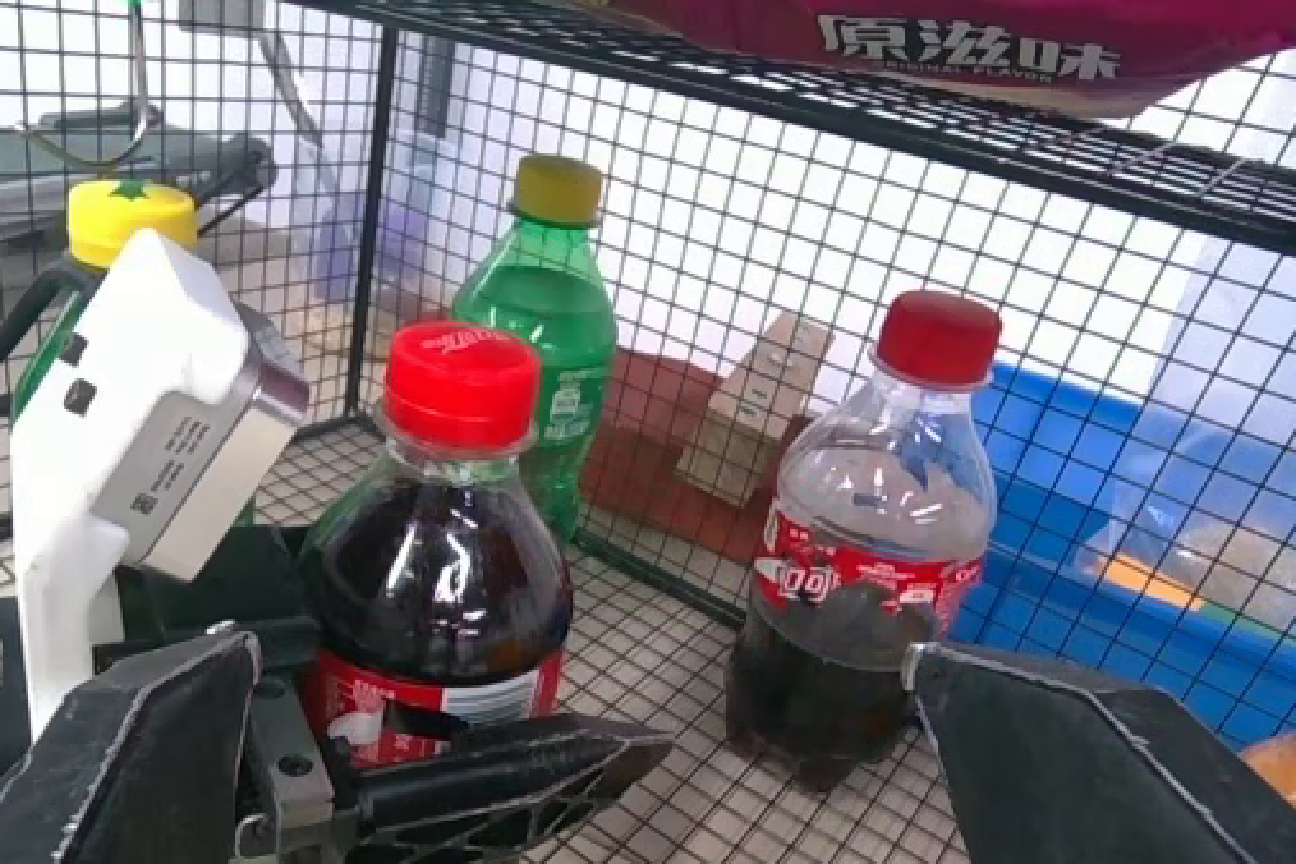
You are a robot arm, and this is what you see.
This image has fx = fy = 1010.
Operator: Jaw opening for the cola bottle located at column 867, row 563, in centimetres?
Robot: about 6.1 centimetres
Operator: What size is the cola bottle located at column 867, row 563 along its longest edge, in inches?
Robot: about 6.2 inches
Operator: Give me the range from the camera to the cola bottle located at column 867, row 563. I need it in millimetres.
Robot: about 286 millimetres
